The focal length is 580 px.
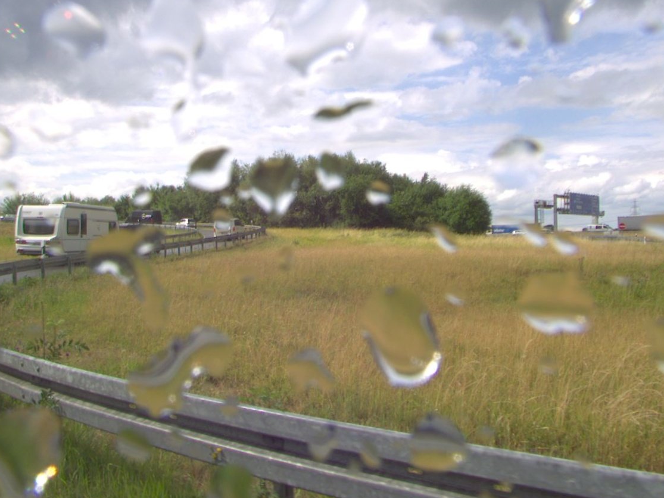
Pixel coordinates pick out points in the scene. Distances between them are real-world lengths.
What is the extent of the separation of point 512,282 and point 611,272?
5.02 m

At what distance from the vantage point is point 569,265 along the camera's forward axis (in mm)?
26850

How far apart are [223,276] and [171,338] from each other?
12307mm

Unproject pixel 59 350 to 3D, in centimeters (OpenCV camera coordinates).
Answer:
(-396, 142, 822)

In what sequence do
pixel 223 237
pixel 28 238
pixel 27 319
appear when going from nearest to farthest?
1. pixel 27 319
2. pixel 28 238
3. pixel 223 237

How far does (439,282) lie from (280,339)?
13.9 metres

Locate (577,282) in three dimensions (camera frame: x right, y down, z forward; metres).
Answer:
(9.29, 1.20, 23.23)

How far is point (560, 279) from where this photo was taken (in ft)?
78.5

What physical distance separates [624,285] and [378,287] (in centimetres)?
912

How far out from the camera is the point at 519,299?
20.0 m

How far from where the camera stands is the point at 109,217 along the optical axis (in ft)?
93.2

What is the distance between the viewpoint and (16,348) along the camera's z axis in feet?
25.2

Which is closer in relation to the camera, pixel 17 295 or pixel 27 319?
pixel 27 319

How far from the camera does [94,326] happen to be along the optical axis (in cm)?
986

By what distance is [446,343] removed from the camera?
34.7 feet

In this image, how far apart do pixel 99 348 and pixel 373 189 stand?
7307cm

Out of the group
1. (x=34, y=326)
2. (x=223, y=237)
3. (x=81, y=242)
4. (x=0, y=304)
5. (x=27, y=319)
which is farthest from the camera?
(x=223, y=237)

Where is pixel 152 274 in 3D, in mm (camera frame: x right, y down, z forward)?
(-6231, 857, 19811)

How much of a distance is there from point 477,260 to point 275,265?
10.5m

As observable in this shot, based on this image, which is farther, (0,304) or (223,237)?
(223,237)

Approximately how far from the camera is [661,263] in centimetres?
2801

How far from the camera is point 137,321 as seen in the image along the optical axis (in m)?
10.5

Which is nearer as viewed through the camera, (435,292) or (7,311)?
(7,311)
